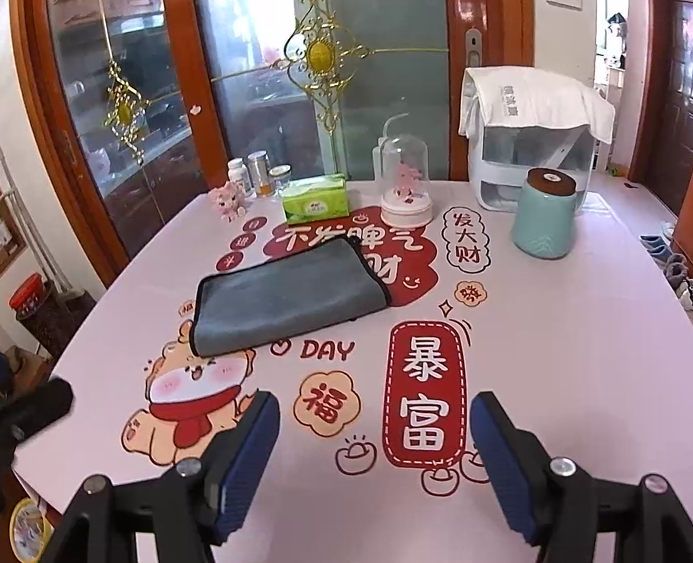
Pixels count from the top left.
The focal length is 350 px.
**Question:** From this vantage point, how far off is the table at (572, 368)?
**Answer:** 15 inches

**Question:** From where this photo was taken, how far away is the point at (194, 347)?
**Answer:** 18 inches

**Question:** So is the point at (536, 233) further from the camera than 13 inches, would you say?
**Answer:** yes

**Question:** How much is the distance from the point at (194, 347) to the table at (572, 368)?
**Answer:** 20 inches

